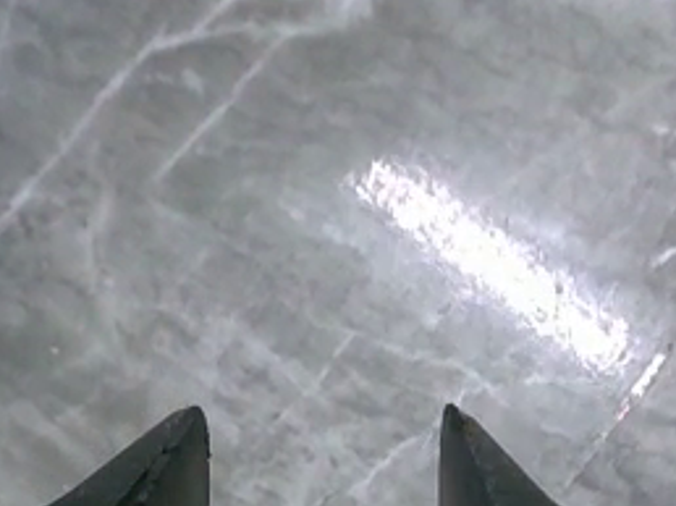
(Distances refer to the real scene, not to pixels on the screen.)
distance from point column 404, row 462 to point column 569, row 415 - 0.047 meters
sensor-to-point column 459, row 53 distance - 0.250 meters
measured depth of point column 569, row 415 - 0.244 meters
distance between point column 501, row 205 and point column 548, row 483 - 0.068 meters
